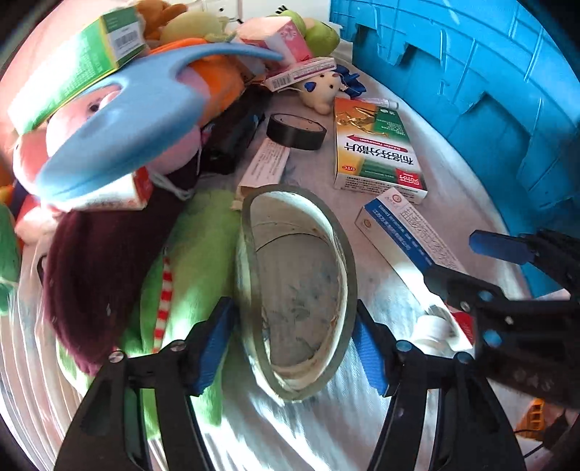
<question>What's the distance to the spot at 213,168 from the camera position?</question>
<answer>around 17.6 centimeters</answer>
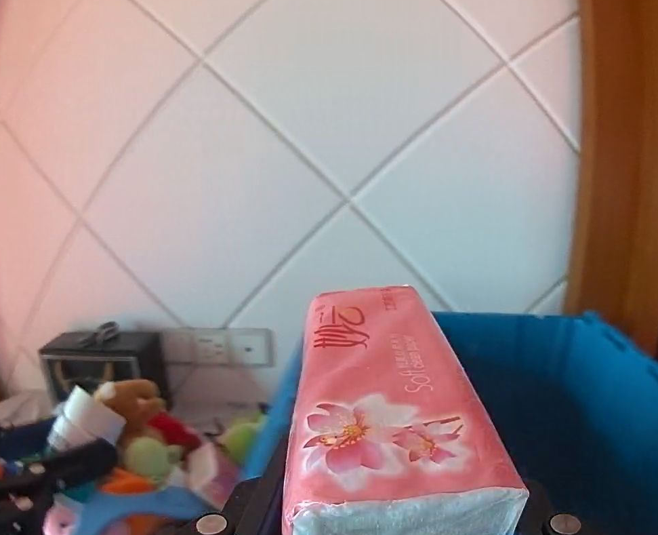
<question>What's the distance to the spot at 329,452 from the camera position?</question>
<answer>around 7.7 centimeters</answer>
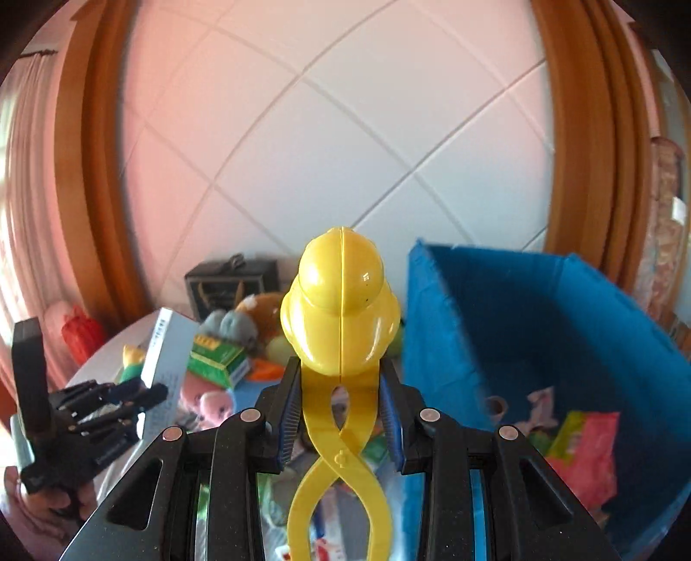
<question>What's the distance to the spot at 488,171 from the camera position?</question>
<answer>around 61.5 centimeters</answer>
